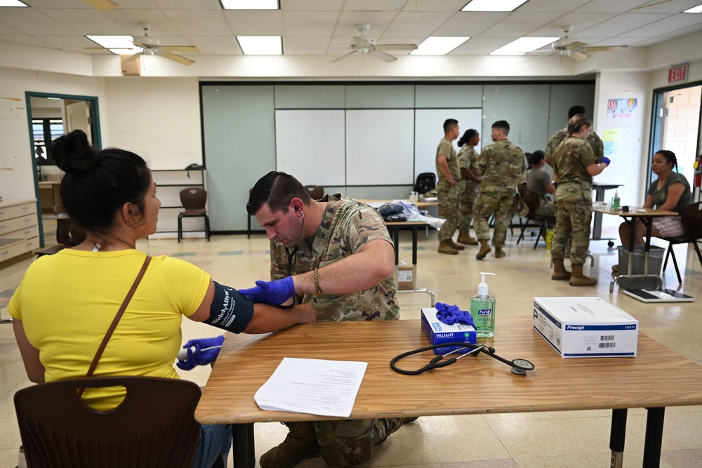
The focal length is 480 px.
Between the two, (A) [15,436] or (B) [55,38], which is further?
(B) [55,38]

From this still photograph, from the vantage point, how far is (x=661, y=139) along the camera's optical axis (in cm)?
757

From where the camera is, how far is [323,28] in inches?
229

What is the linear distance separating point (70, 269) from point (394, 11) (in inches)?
192

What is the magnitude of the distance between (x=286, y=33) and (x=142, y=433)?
227 inches

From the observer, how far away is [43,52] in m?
6.51

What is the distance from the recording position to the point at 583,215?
4.61 meters

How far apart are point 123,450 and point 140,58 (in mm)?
7223

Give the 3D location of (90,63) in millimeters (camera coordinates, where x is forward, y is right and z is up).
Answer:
(7039, -3824, 2502)

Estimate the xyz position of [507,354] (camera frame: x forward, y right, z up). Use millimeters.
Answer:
(1402, 458, -353)

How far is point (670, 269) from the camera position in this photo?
17.5 ft

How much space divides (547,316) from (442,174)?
5.08 metres

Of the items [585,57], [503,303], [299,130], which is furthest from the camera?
[299,130]

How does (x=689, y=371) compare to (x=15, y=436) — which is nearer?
(x=689, y=371)

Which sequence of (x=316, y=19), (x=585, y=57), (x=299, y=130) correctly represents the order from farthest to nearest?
1. (x=299, y=130)
2. (x=585, y=57)
3. (x=316, y=19)

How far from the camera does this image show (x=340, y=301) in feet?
6.27

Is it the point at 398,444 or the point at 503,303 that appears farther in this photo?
the point at 503,303

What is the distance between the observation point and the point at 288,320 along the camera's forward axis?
1586 millimetres

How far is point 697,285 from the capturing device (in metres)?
4.64

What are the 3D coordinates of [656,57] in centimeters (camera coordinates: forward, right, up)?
(703, 448, 259)

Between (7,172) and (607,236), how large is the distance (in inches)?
349

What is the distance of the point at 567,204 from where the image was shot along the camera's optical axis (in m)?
4.66

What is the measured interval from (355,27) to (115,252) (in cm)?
529
